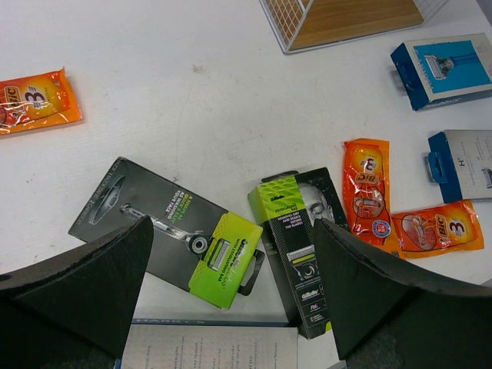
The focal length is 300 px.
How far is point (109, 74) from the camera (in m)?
0.409
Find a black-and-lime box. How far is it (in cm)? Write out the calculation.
Position in the image: (204, 247)
Opposite edges: (93, 194), (257, 275)
Size in pixels = √((257 − 93)² + (275 − 194)²) = 183 px
Real size ≈ 20.0 cm
Distance = focal length × real size / size in pixels = 300 × 20.0 / 183 = 32.8 cm
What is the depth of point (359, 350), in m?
0.092
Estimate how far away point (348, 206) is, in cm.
42.3
